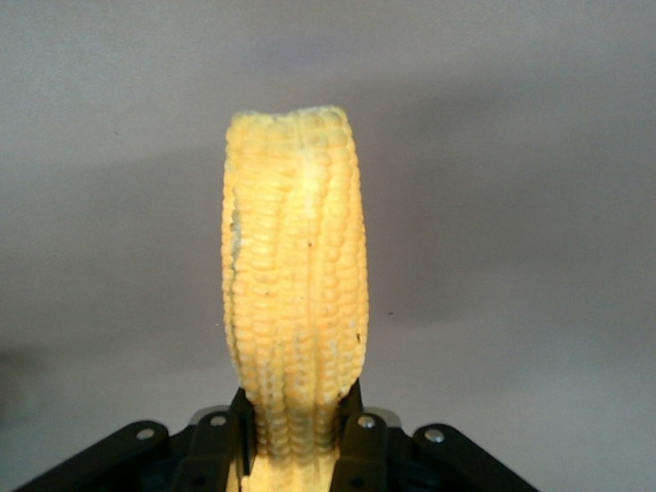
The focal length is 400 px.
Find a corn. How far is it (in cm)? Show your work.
Position in the image: (292, 226)
Edge pixels: (224, 303), (366, 297)
Apparent span = sqrt((366 - 224)^2 + (303 - 297)^2) = 142 px
Actual span: about 4.4 cm
Depth = focal length * actual span / apparent span = 400 * 4.4 / 142 = 12.4 cm
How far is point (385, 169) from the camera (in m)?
0.26
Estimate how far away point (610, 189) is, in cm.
27.9
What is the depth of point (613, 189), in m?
0.28
